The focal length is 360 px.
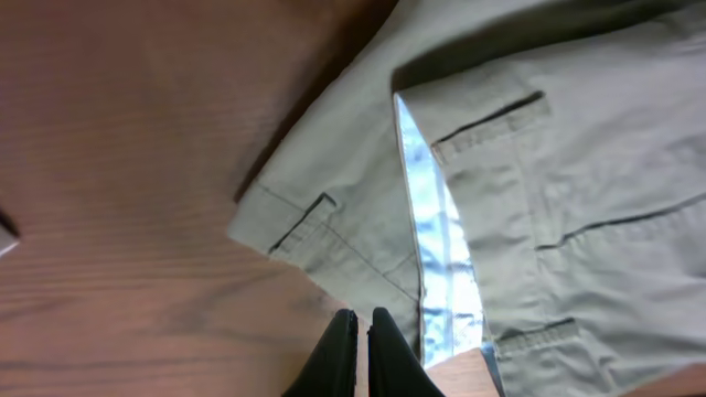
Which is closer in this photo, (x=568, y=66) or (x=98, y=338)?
(x=568, y=66)

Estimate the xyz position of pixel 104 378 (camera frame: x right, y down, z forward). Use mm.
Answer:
(-197, 140, 277)

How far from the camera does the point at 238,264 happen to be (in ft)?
0.742

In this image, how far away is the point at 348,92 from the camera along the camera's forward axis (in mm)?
159

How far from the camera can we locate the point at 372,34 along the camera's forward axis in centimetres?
16.3

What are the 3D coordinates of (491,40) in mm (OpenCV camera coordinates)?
(59, -69, 154)

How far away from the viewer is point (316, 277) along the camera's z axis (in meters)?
0.220

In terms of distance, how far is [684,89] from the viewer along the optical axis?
15.4cm

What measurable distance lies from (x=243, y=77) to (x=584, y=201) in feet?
0.601

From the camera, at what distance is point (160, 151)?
0.189m

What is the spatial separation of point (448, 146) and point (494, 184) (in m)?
0.035

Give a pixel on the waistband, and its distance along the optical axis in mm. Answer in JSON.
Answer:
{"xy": [439, 254], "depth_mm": 206}

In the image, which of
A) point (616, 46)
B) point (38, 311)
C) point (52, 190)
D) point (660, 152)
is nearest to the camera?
point (616, 46)

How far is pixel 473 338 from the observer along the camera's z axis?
8.98 inches

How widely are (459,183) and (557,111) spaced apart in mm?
52

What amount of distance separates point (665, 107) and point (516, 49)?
0.073m

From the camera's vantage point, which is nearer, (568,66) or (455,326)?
(568,66)

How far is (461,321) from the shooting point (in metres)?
0.224
